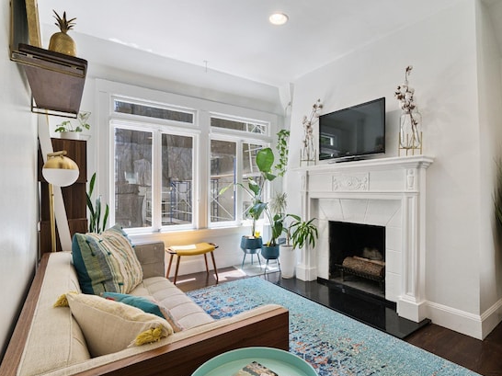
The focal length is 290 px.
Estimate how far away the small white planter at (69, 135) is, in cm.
272.1
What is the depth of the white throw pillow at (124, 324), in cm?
96.5
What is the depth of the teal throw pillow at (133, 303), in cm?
119.9
